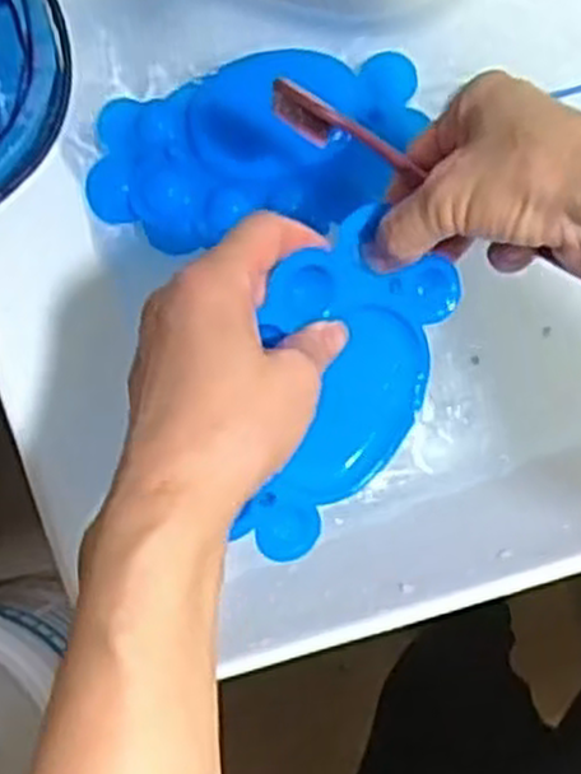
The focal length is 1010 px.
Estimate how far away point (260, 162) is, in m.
0.508
